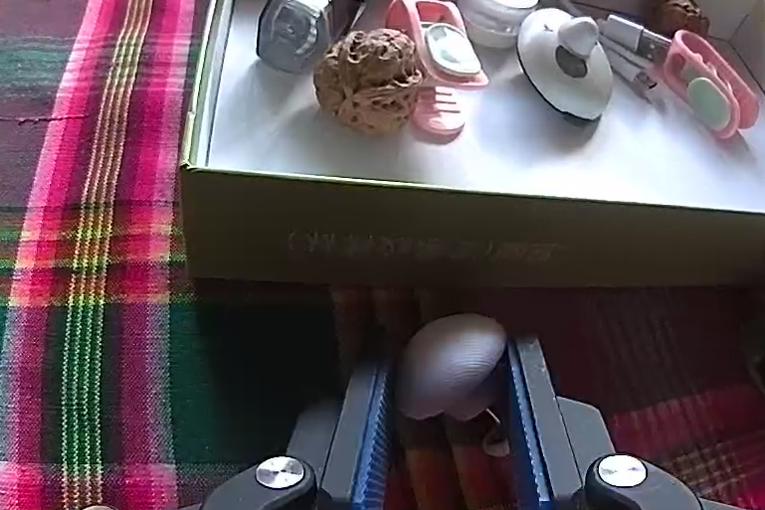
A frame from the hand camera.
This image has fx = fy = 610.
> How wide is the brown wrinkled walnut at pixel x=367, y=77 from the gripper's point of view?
Around 28mm
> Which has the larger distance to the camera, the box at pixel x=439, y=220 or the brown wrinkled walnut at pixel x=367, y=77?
The brown wrinkled walnut
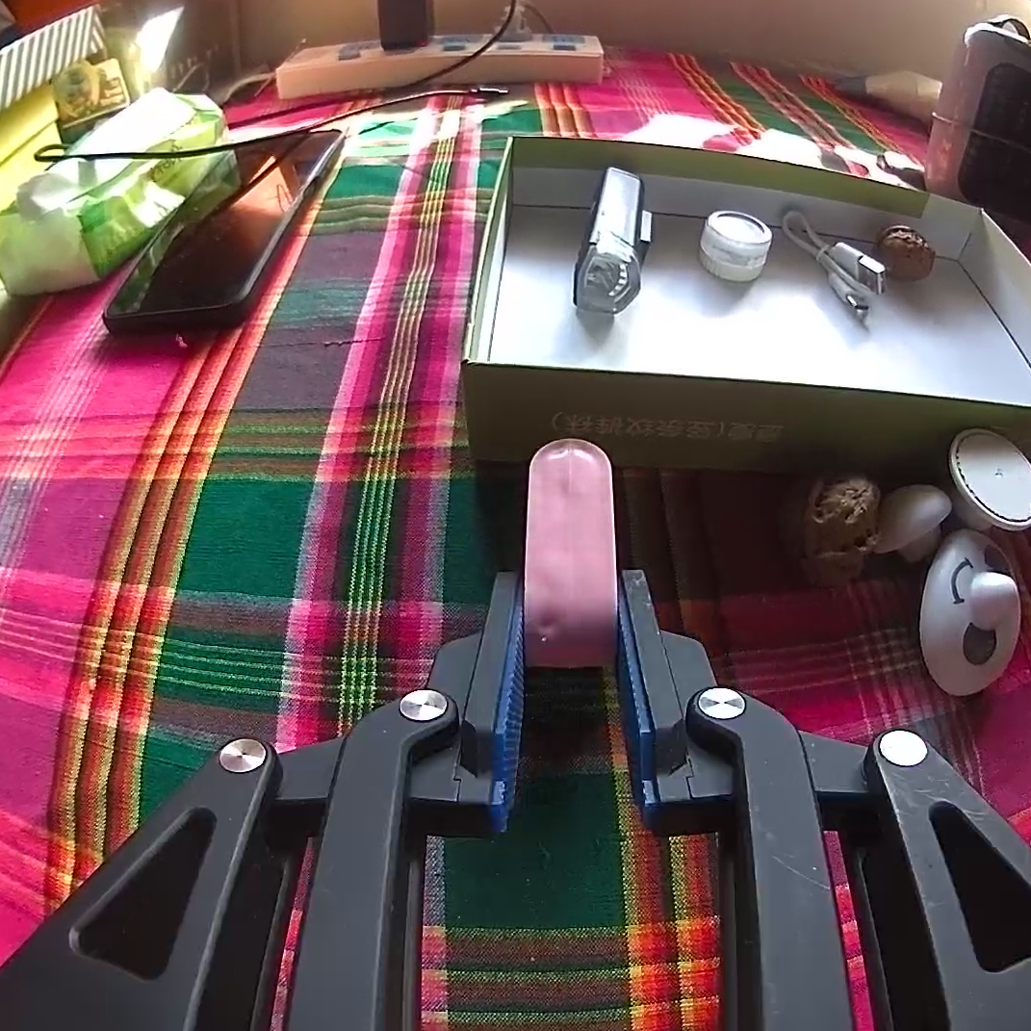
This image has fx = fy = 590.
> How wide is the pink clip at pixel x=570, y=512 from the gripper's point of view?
Around 17mm
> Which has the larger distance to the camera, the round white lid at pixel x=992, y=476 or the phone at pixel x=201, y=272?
The phone
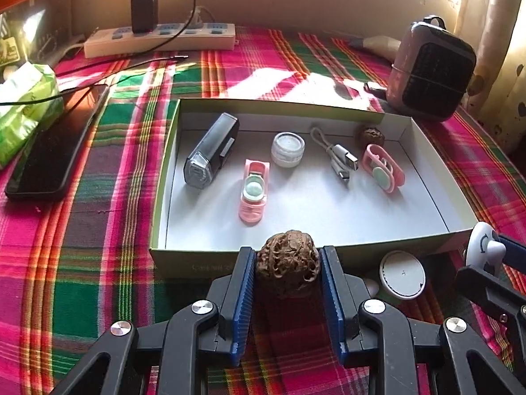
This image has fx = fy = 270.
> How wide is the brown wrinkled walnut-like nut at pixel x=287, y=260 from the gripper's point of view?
Around 26mm
